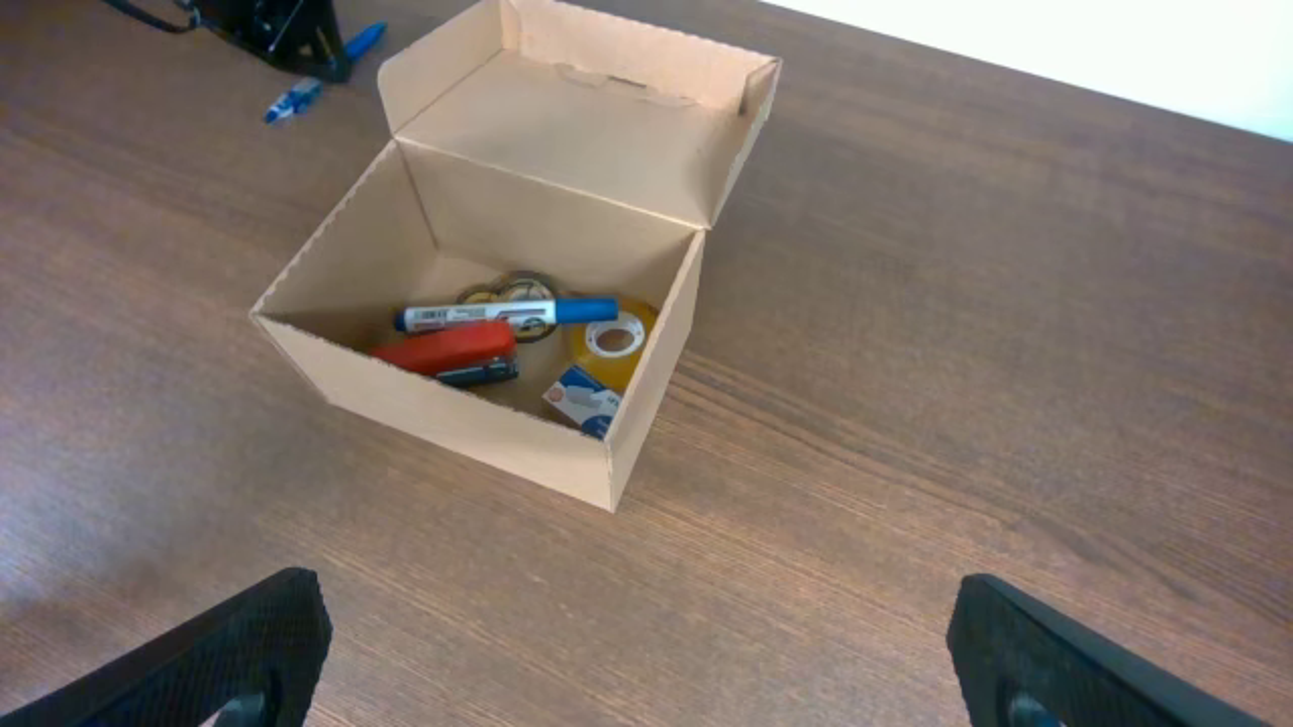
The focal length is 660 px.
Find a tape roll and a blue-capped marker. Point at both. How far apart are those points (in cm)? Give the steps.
Tape roll: pixel (609, 344), depth ≈ 41.1 cm
Blue-capped marker: pixel (558, 312), depth ≈ 40.3 cm
Gap across the image ≈ 3.6 cm
Depth gap = 41.1 − 40.3 = 0.8 cm
Distance = √(gap across the image² + depth gap²) = √(3.6² + 0.8²) = 3.7 cm
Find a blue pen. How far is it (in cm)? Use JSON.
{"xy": [293, 101], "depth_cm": 52.8}
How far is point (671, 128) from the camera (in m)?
0.41
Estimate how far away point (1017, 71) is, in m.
0.57
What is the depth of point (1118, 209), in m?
0.49
